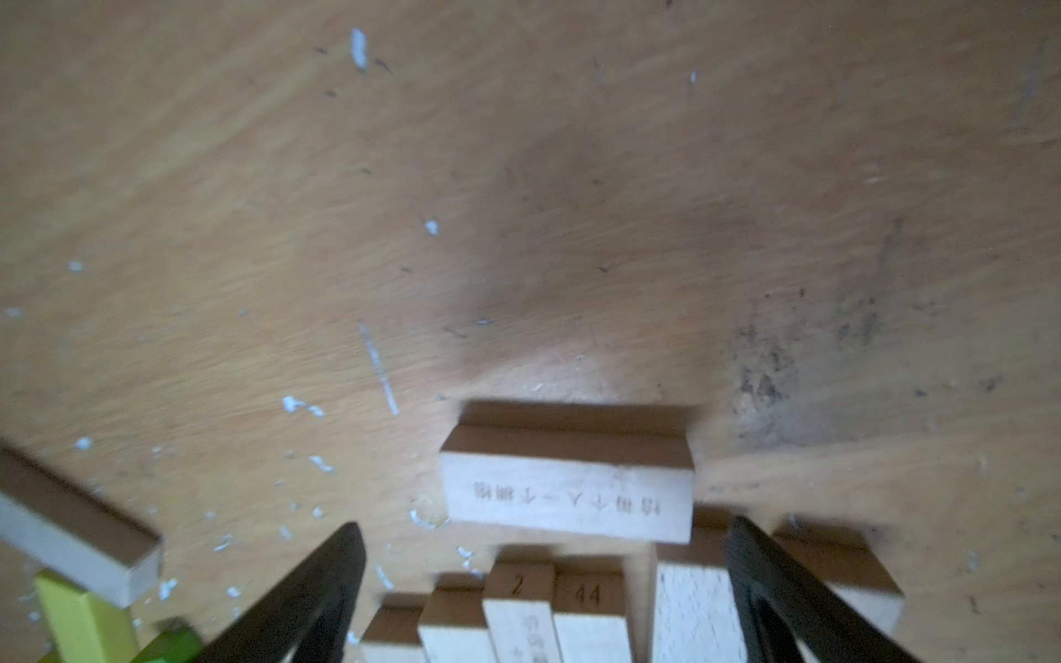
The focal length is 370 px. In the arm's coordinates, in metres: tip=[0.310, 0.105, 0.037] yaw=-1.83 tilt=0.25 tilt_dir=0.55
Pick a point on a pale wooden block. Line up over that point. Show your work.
Pale wooden block: at (547, 479)
Where the gripper would land: (544, 499)
Offset right in the picture: about 0.001 m
Offset up in the picture: about 0.007 m
Picture right, in the arm's axes = (cos(yaw), sin(yaw)) = (cos(-1.83), sin(-1.83)) = (-0.256, -0.967)
Picture up, in the arm's axes = (-sin(yaw), cos(yaw)) = (0.967, -0.256)
Move = offset right * picture right + offset up * picture up = 0.001 * (-0.256, -0.967) + 0.007 * (0.967, -0.256) = (0.007, -0.003) m
New position = tip + move = (0.310, 0.105) + (0.007, -0.003) = (0.317, 0.102) m
Length of the move = sqrt(0.007^2 + (-0.003)^2) = 0.008 m
Lined up before moving (within 0.02 m)? 0.008 < 0.02, so yes
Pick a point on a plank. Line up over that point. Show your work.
Plank: at (591, 597)
Where the gripper would land: (544, 499)
Offset right in the picture: about 0.016 m
Offset up in the picture: about -0.039 m
Picture right, in the arm's axes = (cos(yaw), sin(yaw)) = (cos(-1.83), sin(-1.83)) = (-0.256, -0.967)
Picture up, in the arm's axes = (-sin(yaw), cos(yaw)) = (0.967, -0.256)
Move = offset right * picture right + offset up * picture up = 0.016 * (-0.256, -0.967) + (-0.039) * (0.967, -0.256) = (-0.042, -0.005) m
New position = tip + move = (0.310, 0.105) + (-0.042, -0.005) = (0.268, 0.100) m
Length of the move = sqrt((-0.042)^2 + (-0.005)^2) = 0.042 m
Lined up before moving (within 0.02 m)? 0.042 >= 0.02, so no
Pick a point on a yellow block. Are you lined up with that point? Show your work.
Yellow block: at (94, 631)
Where the gripper would land: (544, 499)
Offset right in the picture: about -0.230 m
Offset up in the picture: about -0.115 m
Picture right, in the arm's axes = (cos(yaw), sin(yaw)) = (cos(-1.83), sin(-1.83)) = (-0.256, -0.967)
Picture up, in the arm's axes = (-sin(yaw), cos(yaw)) = (0.967, -0.256)
Move = offset right * picture right + offset up * picture up = -0.230 * (-0.256, -0.967) + (-0.115) * (0.967, -0.256) = (-0.052, 0.252) m
New position = tip + move = (0.310, 0.105) + (-0.052, 0.252) = (0.258, 0.357) m
Length of the move = sqrt((-0.052)^2 + 0.252^2) = 0.257 m
Lined up (within 0.02 m)? 0.257 >= 0.02, so no
